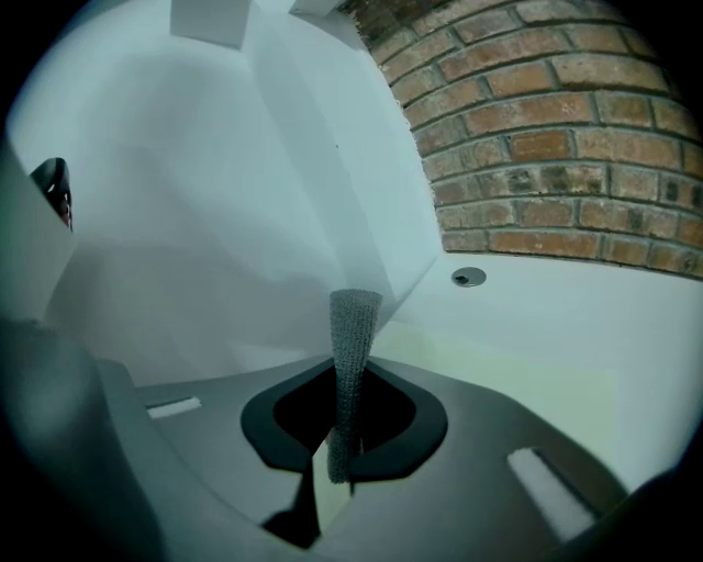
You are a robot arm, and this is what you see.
[request] From the camera's point of view, how much farther is the surface at (393, 137) than the grey cloth located at (354, 324)?
a: 8.5 cm b: 16.9 cm
[reply] b: 16.9 cm
[request] Distance of the surface at (252, 290) from camera < 71 cm?
a: Yes b: No
[reply] a: Yes
[request] Which of the surface at (317, 163) or the surface at (444, 195) is the shorter distance from the camera?
a: the surface at (317, 163) b: the surface at (444, 195)
[reply] a: the surface at (317, 163)
[request] Distance of the surface at (274, 192) from the lens?
a: 30.0 cm b: 83.3 cm c: 50.0 cm
[reply] a: 30.0 cm
